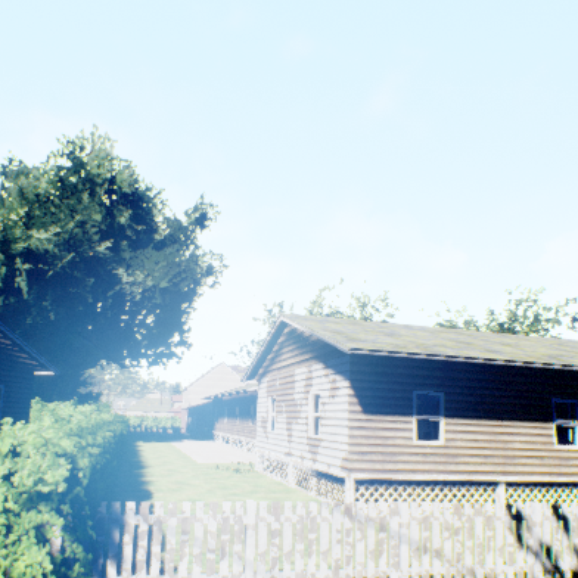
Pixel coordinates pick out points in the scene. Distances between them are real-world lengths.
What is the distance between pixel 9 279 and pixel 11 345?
18.7m

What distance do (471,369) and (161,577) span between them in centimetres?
1196

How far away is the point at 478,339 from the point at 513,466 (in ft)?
16.7

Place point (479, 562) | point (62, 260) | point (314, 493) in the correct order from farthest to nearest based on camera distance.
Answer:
point (62, 260), point (314, 493), point (479, 562)

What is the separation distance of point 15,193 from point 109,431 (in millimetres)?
37865

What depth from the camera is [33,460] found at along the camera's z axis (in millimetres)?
5116

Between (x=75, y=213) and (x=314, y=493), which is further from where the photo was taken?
(x=75, y=213)

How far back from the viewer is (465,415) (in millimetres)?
14742

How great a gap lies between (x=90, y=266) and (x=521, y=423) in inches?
1391

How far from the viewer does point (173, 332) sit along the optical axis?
45.5 m

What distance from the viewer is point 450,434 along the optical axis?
1441 cm

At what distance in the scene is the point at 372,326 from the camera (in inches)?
731

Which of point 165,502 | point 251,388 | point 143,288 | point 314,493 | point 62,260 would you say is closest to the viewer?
point 165,502

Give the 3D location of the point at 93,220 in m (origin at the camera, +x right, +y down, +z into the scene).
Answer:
(-17.24, -5.78, 40.95)

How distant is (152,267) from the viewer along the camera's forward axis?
41.3 metres

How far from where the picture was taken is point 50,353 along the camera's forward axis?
4177 cm

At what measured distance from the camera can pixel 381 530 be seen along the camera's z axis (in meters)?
7.07

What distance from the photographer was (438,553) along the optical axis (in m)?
7.28

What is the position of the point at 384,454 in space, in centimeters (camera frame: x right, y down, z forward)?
(273, 490, 1355)

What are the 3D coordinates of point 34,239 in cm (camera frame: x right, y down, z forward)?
(-1852, -345, 3324)

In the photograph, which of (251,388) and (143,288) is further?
(143,288)

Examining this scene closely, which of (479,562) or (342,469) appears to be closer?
(479,562)

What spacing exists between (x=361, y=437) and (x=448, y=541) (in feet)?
20.0
